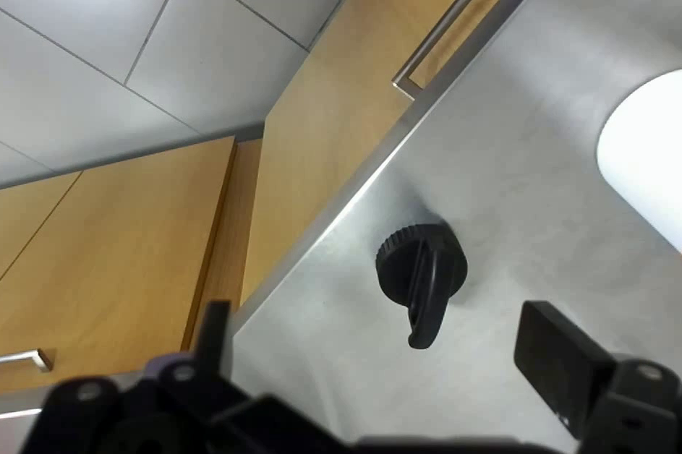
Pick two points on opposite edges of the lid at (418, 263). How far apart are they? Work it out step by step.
Actual span: about 7.3 cm
Opposite edges: (401, 229), (444, 313)
Span in pixels = sqrt((444 - 401)^2 + (313 - 229)^2) = 94 px
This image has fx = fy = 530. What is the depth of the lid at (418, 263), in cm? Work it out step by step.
Distance from the camera = focal length * actual span / span in pixels = 530 * 7.3 / 94 = 41.2 cm
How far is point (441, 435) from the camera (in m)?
0.56
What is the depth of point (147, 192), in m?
1.03
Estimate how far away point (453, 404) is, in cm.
53.5
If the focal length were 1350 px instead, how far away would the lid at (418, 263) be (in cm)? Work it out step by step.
Distance from the camera = focal length * actual span / span in pixels = 1350 * 7.3 / 94 = 104.8 cm
